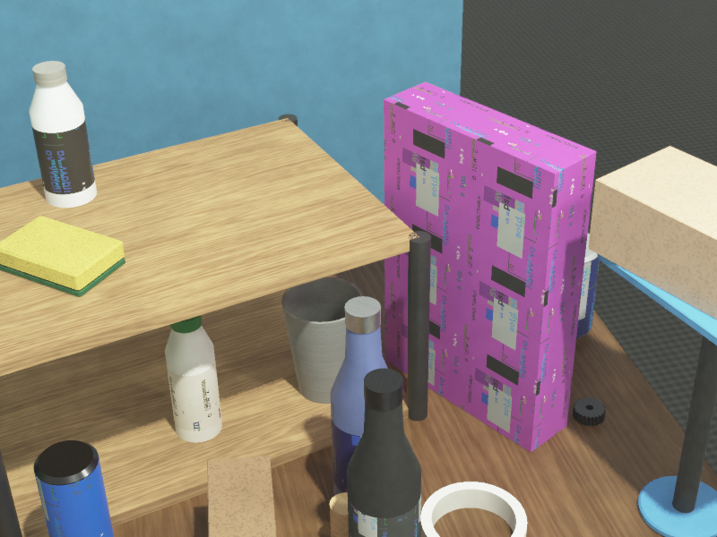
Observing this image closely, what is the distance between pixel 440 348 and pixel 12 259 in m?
0.433

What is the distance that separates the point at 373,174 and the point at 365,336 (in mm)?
858

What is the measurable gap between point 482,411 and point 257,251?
296 mm

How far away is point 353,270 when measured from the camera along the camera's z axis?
1426 millimetres

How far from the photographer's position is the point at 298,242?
107.4 cm

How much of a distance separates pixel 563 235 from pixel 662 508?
274mm

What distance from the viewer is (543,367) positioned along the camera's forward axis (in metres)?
1.094

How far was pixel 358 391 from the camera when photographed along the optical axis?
3.225 ft

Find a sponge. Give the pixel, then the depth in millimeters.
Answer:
[60,255], 1018 millimeters

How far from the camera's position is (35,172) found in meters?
1.652

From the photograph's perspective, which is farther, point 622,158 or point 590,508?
point 622,158

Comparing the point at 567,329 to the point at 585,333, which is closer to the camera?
the point at 567,329

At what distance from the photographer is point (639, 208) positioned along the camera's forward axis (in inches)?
36.06

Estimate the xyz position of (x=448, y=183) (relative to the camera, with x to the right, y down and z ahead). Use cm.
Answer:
(8.4, -7.9, 107.9)

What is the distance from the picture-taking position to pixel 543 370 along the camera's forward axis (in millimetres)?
1097

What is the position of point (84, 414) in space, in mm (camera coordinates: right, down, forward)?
(-281, 150, 1188)

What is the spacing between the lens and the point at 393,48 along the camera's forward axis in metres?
1.689
